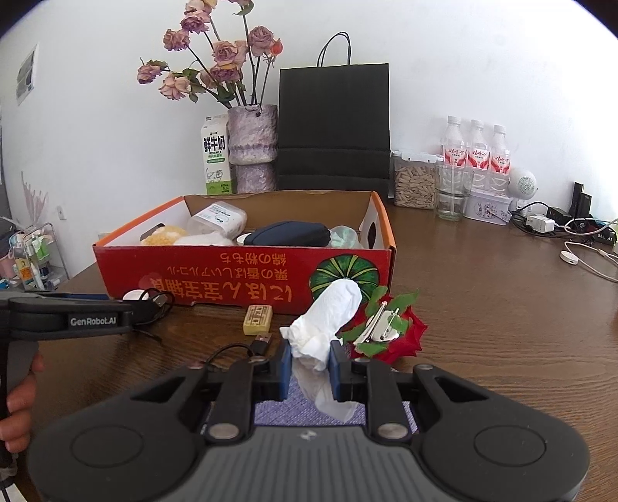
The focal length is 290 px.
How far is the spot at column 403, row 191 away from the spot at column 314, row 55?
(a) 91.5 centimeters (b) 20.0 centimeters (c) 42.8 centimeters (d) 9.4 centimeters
c
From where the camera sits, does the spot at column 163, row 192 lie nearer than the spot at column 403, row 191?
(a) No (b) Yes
a
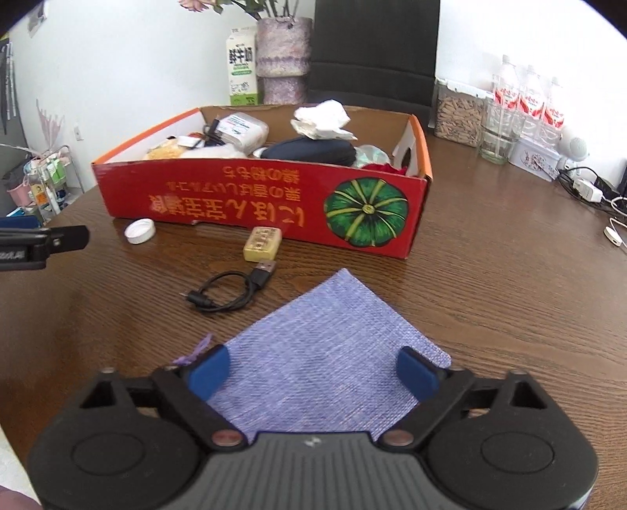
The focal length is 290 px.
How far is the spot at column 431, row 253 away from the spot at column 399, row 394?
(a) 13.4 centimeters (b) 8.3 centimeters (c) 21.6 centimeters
a
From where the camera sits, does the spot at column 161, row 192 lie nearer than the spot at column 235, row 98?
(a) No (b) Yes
b
